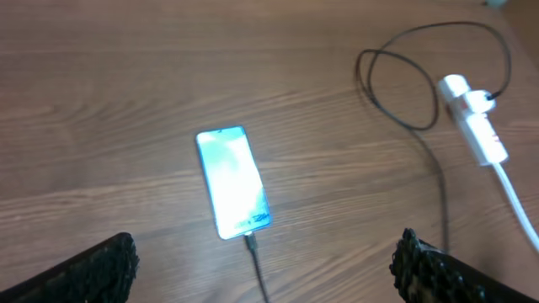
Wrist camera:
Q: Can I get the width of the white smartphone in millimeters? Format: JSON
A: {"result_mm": 77}
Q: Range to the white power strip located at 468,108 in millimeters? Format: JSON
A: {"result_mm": 550}
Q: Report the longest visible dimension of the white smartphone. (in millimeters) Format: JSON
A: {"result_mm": 159}
